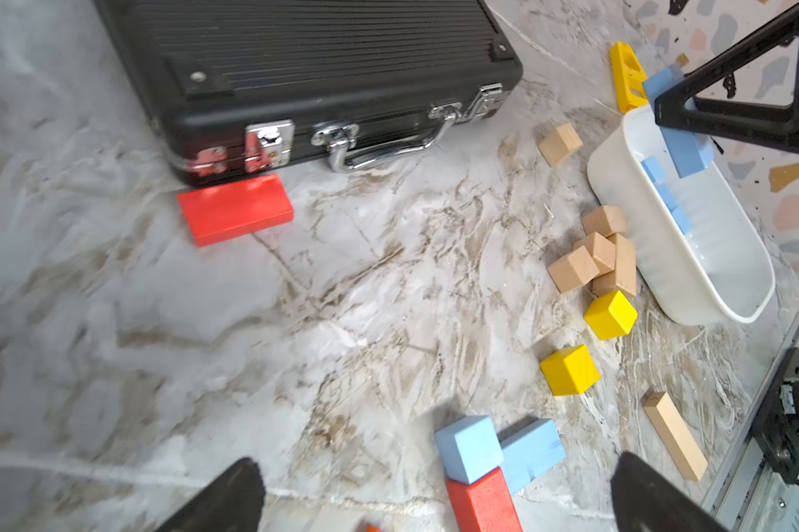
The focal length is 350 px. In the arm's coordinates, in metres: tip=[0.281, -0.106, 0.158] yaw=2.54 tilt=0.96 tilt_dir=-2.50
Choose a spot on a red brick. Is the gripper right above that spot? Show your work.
Red brick: pixel (482, 501)
Where the gripper would land: (336, 455)
Offset right in the image ≈ 0.087 m
Offset up in the image ≈ -0.024 m
Image right, in the arm's axes = (cos(yaw), sin(yaw)) = (cos(2.54), sin(2.54)) = (-0.824, 0.566)
Image up, in the arm's axes = (-sin(yaw), cos(yaw)) = (-0.566, -0.824)
Move = offset right · image right + offset up · image up = 0.087 · (-0.824, 0.566) + (-0.024) · (-0.566, -0.824) = (-0.058, 0.069) m
Goal = tip + move = (0.281, -0.106) + (-0.058, 0.069) = (0.223, -0.037) m
Length of the move = √((-0.058)² + 0.069²) = 0.090 m
Lined up (within 0.02 m)? 0.090 ≥ 0.02, so no
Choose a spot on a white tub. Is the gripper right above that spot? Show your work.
White tub: pixel (705, 284)
Where the gripper would land: (336, 455)
Offset right in the image ≈ 0.329 m
Offset up in the image ≈ 0.139 m
Image right, in the arm's axes = (cos(yaw), sin(yaw)) = (cos(2.54), sin(2.54)) = (-0.824, 0.566)
Image up, in the arm's axes = (-sin(yaw), cos(yaw)) = (-0.566, -0.824)
Move = offset right · image right + offset up · image up = 0.329 · (-0.824, 0.566) + 0.139 · (-0.566, -0.824) = (-0.350, 0.072) m
Goal = tip + move = (0.281, -0.106) + (-0.350, 0.072) = (-0.069, -0.034) m
Length of the move = √((-0.350)² + 0.072²) = 0.357 m
Lined up (within 0.02 m)? 0.357 ≥ 0.02, so no
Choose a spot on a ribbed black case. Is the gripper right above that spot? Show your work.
Ribbed black case: pixel (309, 36)
Where the gripper would land: (336, 455)
Offset right in the image ≈ -0.057 m
Offset up in the image ≈ 0.237 m
Image right, in the arm's axes = (cos(yaw), sin(yaw)) = (cos(2.54), sin(2.54)) = (-0.824, 0.566)
Image up, in the arm's axes = (-sin(yaw), cos(yaw)) = (-0.566, -0.824)
Move = offset right · image right + offset up · image up = -0.057 · (-0.824, 0.566) + 0.237 · (-0.566, -0.824) = (-0.087, -0.228) m
Goal = tip + move = (0.281, -0.106) + (-0.087, -0.228) = (0.194, -0.334) m
Length of the move = √((-0.087)² + (-0.228)²) = 0.244 m
Lined up (within 0.02 m)? 0.244 ≥ 0.02, so no
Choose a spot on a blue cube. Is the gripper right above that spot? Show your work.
Blue cube: pixel (468, 440)
Where the gripper would land: (336, 455)
Offset right in the image ≈ 0.077 m
Offset up in the image ≈ 0.008 m
Image right, in the arm's axes = (cos(yaw), sin(yaw)) = (cos(2.54), sin(2.54)) = (-0.824, 0.566)
Image up, in the arm's axes = (-sin(yaw), cos(yaw)) = (-0.566, -0.824)
Move = offset right · image right + offset up · image up = 0.077 · (-0.824, 0.566) + 0.008 · (-0.566, -0.824) = (-0.068, 0.037) m
Goal = tip + move = (0.281, -0.106) + (-0.068, 0.037) = (0.213, -0.069) m
Length of the move = √((-0.068)² + 0.037²) = 0.077 m
Lined up (within 0.02 m)? 0.077 ≥ 0.02, so no
